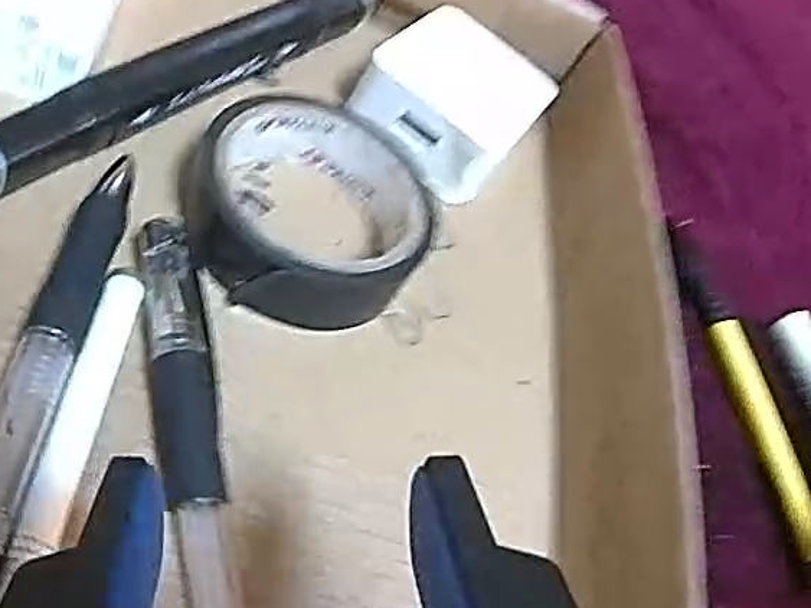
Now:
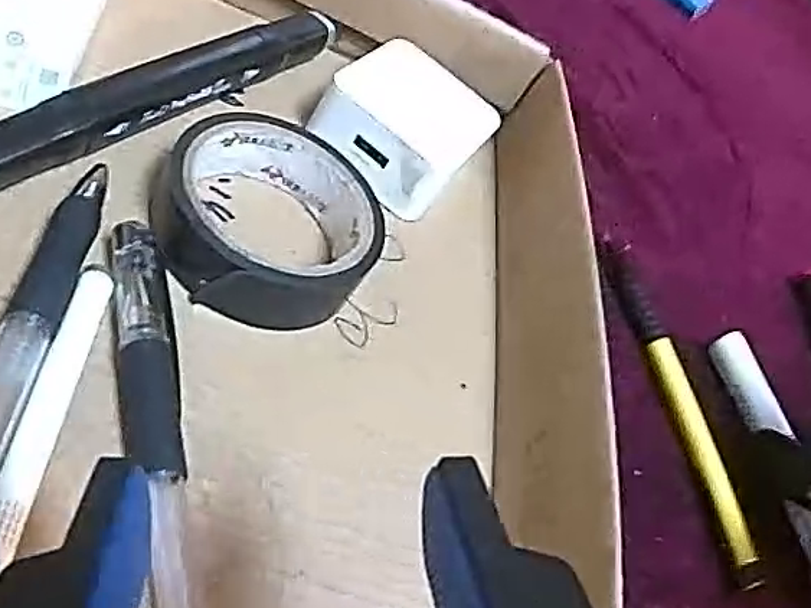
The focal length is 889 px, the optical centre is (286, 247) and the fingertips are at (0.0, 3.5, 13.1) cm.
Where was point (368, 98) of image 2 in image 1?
[410, 74]
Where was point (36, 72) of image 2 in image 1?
[53, 59]
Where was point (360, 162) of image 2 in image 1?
[406, 142]
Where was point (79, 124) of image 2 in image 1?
[101, 113]
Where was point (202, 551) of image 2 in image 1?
[246, 578]
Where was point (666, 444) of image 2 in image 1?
[731, 436]
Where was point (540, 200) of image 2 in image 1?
[599, 176]
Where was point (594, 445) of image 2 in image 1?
[663, 443]
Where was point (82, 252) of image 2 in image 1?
[109, 254]
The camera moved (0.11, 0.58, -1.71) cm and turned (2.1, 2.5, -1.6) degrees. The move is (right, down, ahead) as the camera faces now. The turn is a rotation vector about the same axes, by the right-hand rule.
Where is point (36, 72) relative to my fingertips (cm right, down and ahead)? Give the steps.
In image 1: (53, 59)
Lens distortion: too large to triangulate
Estimated depth ≈ 22.0 cm
Right of the camera ≈ -6.4 cm
Down from the camera ≈ -4.5 cm
Offset = (right, down, depth) - fingertips = (-6.4, -4.5, 22.0) - (0.0, 3.5, 13.1) = (-6.4, -8.0, 8.9) cm
Between the fingers? no
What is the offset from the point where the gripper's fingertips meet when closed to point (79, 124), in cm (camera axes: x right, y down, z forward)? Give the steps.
In image 1: (101, 113)
Lens distortion: small
Corrected for the turn = (101, 113) rotated by (-2.1, -2.5, 1.6) degrees = (65, 139)
Parallax in y = 139 - 124 = 15 px
Pixels from centre = 139 - 247 = -108 px
Depth = (focal length × move down - pixels from centre × move ahead) / parallax = (889 × 0.58 - (-108) × (-1.71)) / 15 = (515.62 - 184.68) / 15 = 330.94 / 15 = 22.1 cm
Right of the camera ≈ -5.3 cm
Down from the camera ≈ -3.1 cm
Offset = (right, down, depth) - fingertips = (-5.3, -3.1, 22.1) - (0.0, 3.5, 13.1) = (-5.3, -6.6, 9.0) cm
Between the fingers? no
